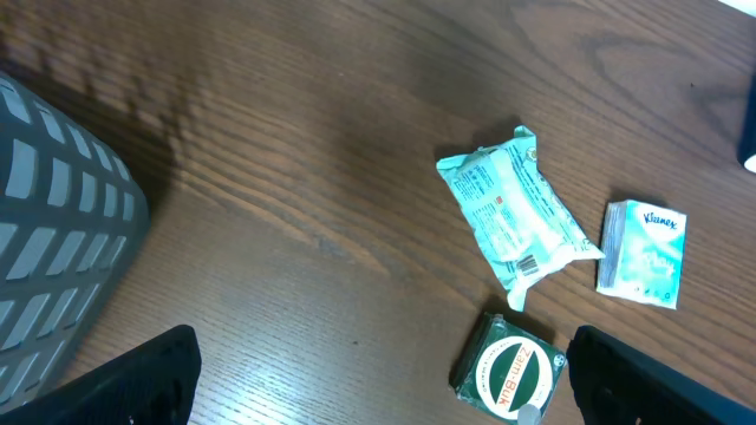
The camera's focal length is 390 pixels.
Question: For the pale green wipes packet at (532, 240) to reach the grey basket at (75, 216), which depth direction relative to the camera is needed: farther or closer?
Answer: closer

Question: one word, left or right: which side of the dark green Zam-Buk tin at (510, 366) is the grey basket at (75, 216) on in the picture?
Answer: left

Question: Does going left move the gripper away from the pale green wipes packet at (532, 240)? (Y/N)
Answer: Y

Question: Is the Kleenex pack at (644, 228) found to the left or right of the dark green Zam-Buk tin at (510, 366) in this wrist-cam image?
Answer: right

